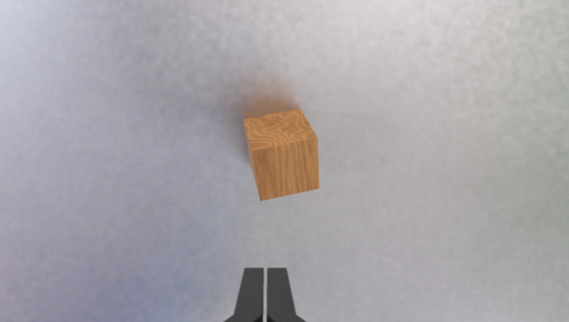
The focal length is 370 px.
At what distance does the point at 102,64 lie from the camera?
0.161m

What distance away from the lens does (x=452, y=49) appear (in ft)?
0.646

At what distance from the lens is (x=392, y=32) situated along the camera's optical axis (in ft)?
0.603

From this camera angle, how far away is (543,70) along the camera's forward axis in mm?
219

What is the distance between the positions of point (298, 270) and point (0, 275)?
0.606ft

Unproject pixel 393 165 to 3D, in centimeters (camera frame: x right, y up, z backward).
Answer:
(6.8, -0.3, -23.4)

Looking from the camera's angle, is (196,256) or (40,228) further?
(196,256)

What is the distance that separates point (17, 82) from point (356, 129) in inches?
6.51

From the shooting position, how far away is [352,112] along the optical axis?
205 millimetres

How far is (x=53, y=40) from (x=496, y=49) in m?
0.217

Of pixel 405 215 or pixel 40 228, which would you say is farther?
pixel 405 215

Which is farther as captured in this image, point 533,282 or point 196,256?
point 533,282

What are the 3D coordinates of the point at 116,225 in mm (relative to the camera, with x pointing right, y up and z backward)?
(-96, -37, -212)

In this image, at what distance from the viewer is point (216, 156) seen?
7.91 inches

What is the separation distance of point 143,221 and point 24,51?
0.345 ft

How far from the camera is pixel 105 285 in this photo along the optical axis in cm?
23.6

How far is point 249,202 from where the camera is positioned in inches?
8.83
